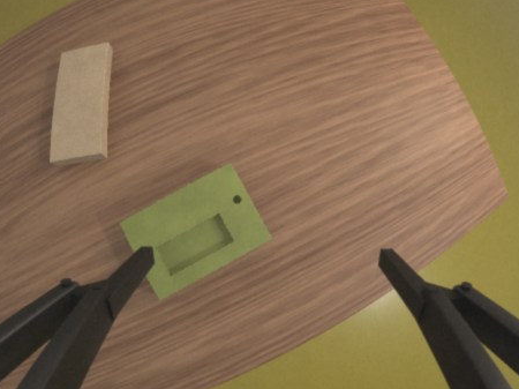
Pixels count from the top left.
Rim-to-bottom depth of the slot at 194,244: 0.7 cm
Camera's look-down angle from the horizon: 79°
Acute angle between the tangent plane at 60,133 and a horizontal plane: 0°
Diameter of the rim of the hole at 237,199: 0.9 cm
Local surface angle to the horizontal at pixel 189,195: 0°
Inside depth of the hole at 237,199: 0.7 cm
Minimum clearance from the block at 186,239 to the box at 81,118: 8.3 cm
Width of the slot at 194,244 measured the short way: 3.4 cm
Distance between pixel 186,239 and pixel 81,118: 19.7 cm
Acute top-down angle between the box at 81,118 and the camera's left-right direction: 83°
